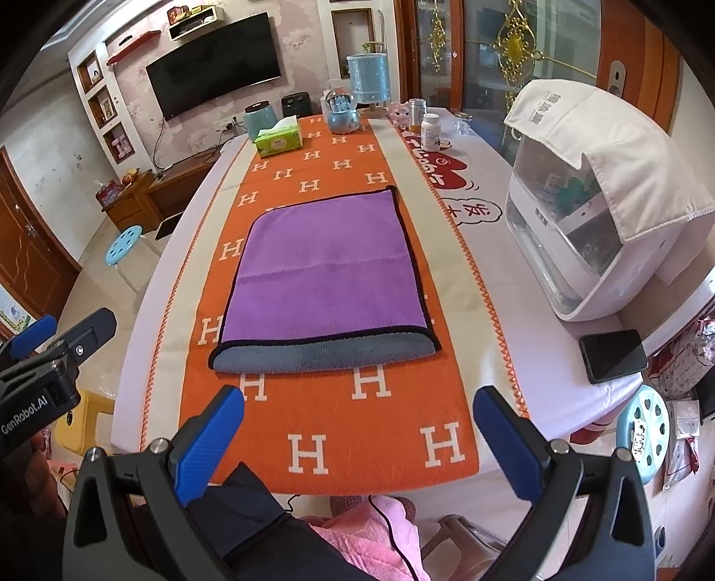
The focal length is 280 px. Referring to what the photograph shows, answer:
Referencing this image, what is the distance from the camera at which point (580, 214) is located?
0.768 feet

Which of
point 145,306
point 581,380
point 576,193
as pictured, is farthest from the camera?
point 145,306

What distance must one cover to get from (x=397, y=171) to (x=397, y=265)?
0.972ft

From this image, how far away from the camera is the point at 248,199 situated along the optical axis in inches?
22.20

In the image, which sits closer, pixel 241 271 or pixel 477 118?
pixel 241 271

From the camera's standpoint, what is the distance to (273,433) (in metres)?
0.284

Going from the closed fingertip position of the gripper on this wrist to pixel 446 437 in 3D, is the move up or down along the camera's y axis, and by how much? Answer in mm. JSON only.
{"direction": "down", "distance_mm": 105}

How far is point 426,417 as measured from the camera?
0.280 m

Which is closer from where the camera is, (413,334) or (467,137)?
(413,334)

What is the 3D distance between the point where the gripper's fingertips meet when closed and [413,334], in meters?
0.192

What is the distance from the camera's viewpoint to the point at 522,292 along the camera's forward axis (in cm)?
35.8

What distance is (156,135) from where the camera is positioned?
63.85 inches

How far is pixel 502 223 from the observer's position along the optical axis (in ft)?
1.460

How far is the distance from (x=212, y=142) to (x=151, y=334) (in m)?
2.363

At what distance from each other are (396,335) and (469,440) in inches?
5.88

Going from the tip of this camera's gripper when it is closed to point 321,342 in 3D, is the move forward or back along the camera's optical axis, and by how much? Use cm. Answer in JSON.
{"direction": "forward", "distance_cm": 19.4}

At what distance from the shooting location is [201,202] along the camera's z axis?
606 mm

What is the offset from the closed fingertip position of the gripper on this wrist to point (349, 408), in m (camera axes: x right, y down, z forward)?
(-0.012, 0.078, 0.166)

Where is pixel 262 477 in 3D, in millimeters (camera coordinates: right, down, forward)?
(-110, 194, 255)

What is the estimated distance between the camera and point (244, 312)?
37.9cm

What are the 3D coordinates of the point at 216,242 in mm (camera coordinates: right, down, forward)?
(-287, -131, 490)

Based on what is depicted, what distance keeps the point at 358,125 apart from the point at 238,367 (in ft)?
2.528

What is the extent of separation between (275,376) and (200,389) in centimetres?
11.8

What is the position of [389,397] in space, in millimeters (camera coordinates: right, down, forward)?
(35, 103, 298)

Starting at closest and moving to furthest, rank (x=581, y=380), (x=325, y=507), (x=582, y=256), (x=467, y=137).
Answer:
(x=582, y=256)
(x=581, y=380)
(x=467, y=137)
(x=325, y=507)

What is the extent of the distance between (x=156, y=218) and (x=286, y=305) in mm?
2485

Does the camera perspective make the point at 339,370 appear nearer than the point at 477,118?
Yes
